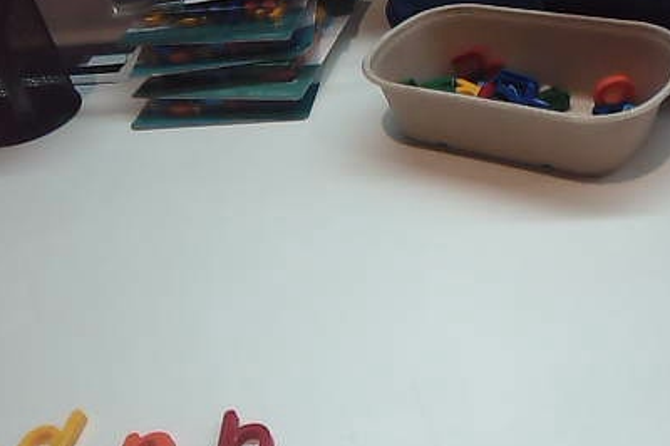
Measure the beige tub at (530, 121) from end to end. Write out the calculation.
True span ≈ 17.7 cm
Edge pixels: (363, 71), (663, 105)
Span in the image = sqrt((663 - 363)^2 + (105 - 71)^2) = 302 px
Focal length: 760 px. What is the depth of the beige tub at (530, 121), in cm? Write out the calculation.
Depth = focal length * true span / span in the image = 760 * 17.7 / 302 = 44.5 cm
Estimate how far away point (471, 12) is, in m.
0.510
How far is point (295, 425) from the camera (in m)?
0.334
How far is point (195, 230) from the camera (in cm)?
44.8
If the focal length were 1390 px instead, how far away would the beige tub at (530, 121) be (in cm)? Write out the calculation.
Depth = focal length * true span / span in the image = 1390 * 17.7 / 302 = 81.5 cm
